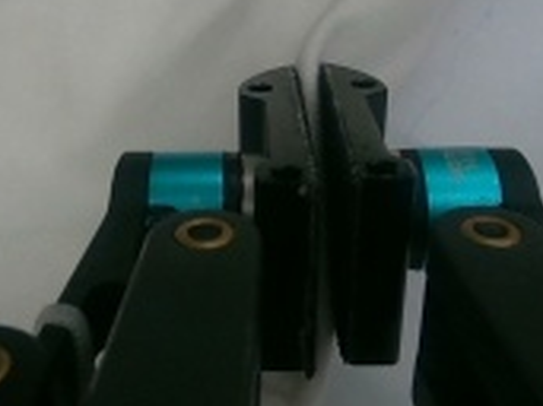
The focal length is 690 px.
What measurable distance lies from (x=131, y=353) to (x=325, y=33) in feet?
0.27

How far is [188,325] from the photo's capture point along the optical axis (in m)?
0.06

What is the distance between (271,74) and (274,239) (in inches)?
1.46

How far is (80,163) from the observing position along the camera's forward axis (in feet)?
0.41

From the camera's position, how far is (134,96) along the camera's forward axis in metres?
0.13

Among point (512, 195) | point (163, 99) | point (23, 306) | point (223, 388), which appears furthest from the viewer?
point (163, 99)

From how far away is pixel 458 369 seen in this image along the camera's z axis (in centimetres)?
7.1

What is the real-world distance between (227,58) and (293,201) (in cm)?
5.2

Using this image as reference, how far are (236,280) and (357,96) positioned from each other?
0.04 meters

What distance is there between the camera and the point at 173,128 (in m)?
0.12

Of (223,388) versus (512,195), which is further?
(512,195)

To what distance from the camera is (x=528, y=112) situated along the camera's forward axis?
0.420ft

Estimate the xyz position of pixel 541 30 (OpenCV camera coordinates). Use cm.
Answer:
(5.3, -3.4, 13.4)

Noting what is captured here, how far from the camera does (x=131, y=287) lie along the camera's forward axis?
0.216 ft

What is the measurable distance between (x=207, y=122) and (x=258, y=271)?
0.06 metres

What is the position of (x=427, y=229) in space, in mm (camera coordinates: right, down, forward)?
(18, 3, 84)

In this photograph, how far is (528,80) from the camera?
0.427 feet

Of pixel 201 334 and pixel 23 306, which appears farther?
pixel 23 306

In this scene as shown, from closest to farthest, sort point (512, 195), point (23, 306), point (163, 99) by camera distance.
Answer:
point (512, 195) < point (23, 306) < point (163, 99)

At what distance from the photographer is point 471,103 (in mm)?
128

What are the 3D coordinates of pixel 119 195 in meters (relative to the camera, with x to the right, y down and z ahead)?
(-0.020, -0.001, 0.088)
